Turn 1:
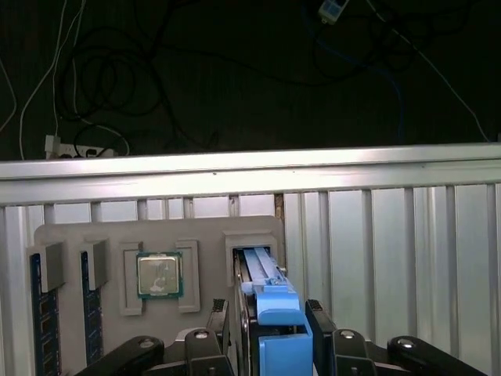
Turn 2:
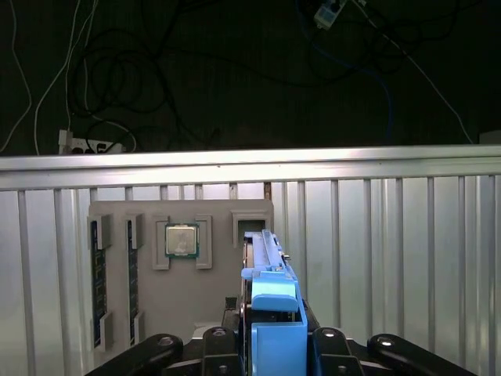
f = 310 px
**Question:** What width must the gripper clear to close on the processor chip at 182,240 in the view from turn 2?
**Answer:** 3.6 centimetres.

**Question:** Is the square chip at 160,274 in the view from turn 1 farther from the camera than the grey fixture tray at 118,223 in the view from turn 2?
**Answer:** No.

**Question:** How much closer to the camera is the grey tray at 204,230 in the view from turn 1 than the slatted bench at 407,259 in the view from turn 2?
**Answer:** 11.4 centimetres.

